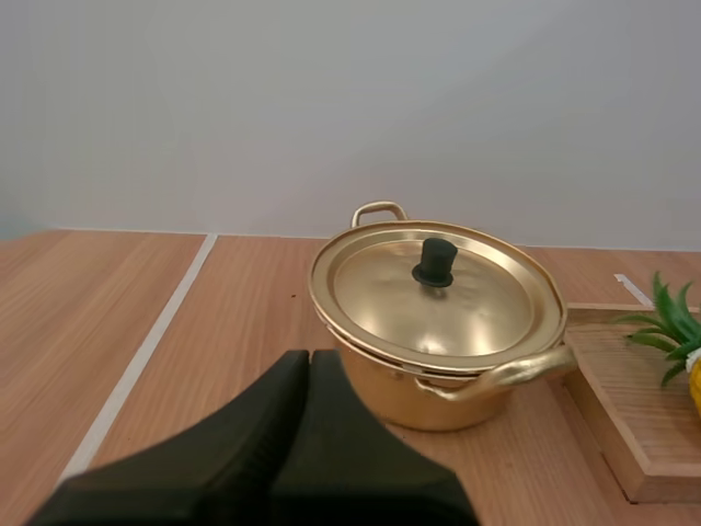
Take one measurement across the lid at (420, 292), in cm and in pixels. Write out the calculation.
Physical size ≈ 16.5 cm
Edge pixels: (316, 257), (559, 339)
Apparent size = √((559 − 316)² + (339 − 257)²) = 256 px
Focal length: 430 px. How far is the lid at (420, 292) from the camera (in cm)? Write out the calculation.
Depth = focal length × physical size / apparent size = 430 × 16.5 / 256 = 27.7 cm
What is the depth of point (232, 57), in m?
0.396
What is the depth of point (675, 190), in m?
0.469
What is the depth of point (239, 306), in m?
0.378
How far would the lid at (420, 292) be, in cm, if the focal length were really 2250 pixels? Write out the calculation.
Depth = focal length × physical size / apparent size = 2250 × 16.5 / 256 = 145.0 cm
